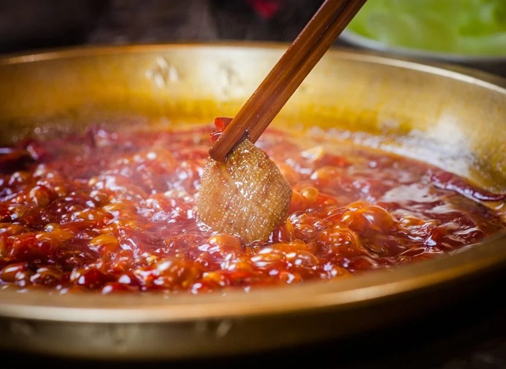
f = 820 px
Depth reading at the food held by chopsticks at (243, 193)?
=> It's 0.377 m away.
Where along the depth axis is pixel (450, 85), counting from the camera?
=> Its depth is about 0.487 m.
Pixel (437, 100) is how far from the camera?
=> About 0.494 m from the camera.
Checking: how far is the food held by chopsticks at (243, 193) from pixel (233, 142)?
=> Somewhere around 0.024 m.
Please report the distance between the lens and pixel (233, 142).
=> The depth is 0.375 m.
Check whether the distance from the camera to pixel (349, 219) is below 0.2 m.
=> Nope.
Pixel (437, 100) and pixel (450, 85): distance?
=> That's roughly 0.013 m.
